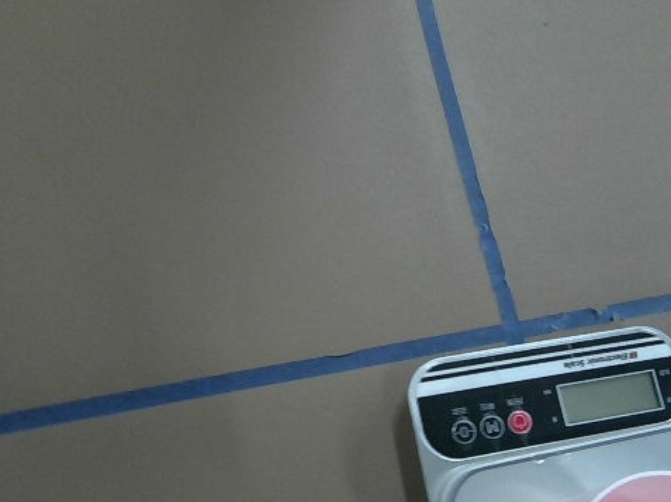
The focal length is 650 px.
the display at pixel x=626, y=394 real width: 2 centimeters.
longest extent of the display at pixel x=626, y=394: 5 centimeters.
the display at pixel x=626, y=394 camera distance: 34 centimeters.
